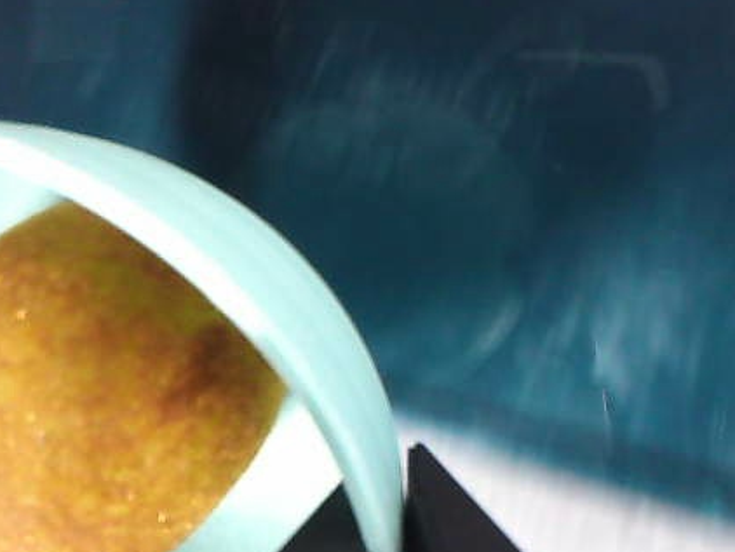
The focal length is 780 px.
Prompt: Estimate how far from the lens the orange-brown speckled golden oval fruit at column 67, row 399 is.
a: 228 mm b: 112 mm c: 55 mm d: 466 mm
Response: b

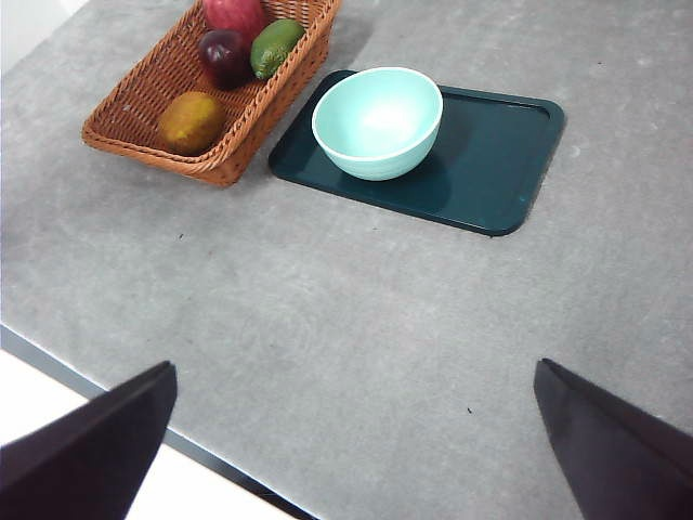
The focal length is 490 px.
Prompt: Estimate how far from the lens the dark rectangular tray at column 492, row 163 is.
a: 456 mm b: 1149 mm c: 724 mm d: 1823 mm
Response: a

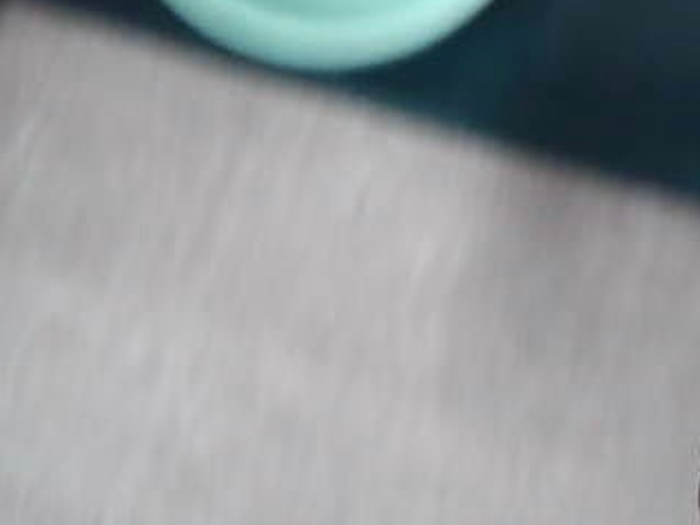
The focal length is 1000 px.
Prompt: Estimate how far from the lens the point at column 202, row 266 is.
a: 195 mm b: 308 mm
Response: b

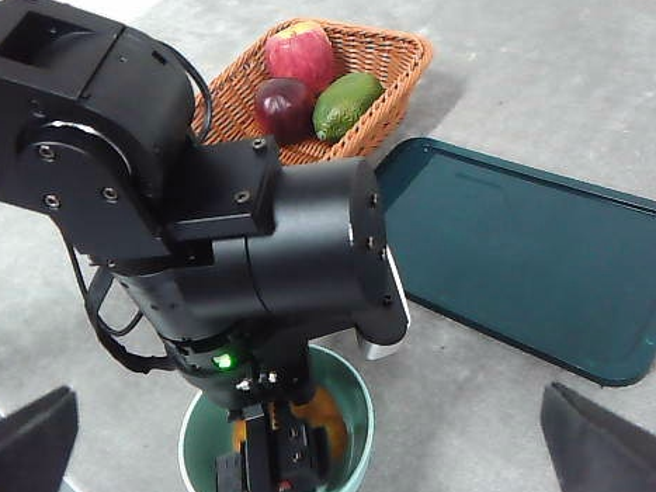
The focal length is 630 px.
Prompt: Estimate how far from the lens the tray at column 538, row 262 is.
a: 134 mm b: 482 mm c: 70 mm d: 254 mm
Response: b

